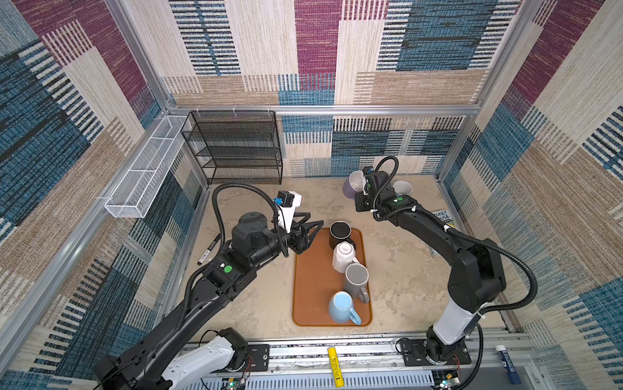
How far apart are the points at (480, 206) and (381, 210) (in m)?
0.587
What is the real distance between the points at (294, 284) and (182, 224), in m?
0.568
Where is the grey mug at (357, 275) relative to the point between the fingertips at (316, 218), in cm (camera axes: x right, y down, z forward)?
13.3, 19.1, 13.9
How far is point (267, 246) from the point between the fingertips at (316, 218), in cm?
16.2
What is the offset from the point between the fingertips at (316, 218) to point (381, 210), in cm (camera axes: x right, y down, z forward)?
17.7, -2.2, 1.4
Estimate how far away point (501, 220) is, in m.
0.884
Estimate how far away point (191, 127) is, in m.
0.947
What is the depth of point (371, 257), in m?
0.958
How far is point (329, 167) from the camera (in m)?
1.233
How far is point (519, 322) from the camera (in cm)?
81.9
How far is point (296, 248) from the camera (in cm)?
57.9
